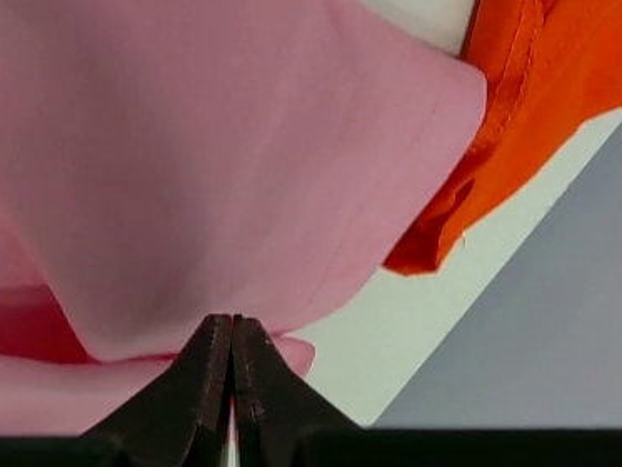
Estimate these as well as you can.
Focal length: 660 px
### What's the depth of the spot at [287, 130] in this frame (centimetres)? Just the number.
15.8

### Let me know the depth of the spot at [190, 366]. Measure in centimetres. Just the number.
10.6

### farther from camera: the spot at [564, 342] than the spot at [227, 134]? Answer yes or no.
Yes.

